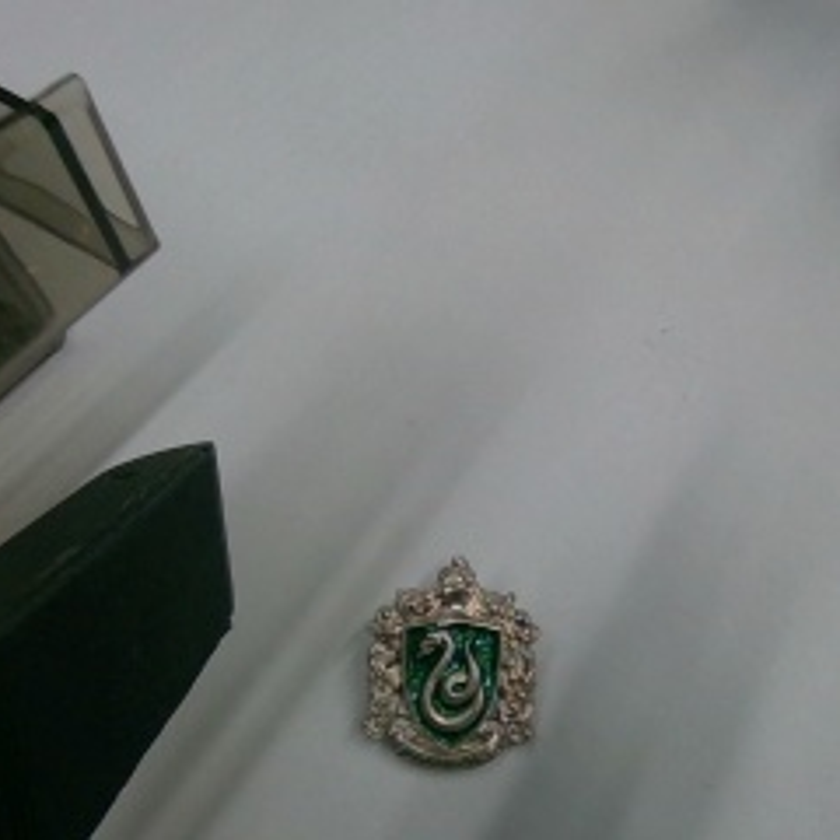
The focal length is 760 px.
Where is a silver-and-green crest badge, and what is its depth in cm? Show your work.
Pixel: (453, 631)
Edges: (446, 764), (458, 558)
Size in pixels = sqrt((458 - 446)^2 + (764 - 558)^2) = 206 px
Actual size: about 4.0 cm
Depth = focal length * actual size / size in pixels = 760 * 4.0 / 206 = 14.8 cm
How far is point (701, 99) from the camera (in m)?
0.264
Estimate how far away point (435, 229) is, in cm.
22.3
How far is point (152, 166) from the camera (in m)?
0.229
